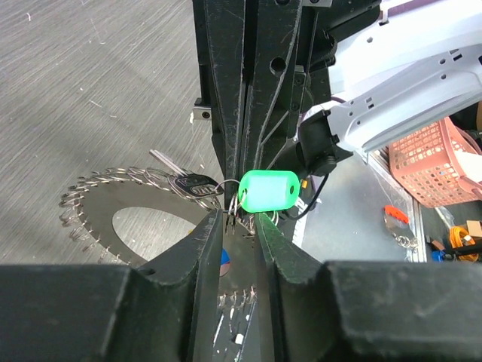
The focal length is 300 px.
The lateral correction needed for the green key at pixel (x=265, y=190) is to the right.
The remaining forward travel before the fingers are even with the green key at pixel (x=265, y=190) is 9 mm.
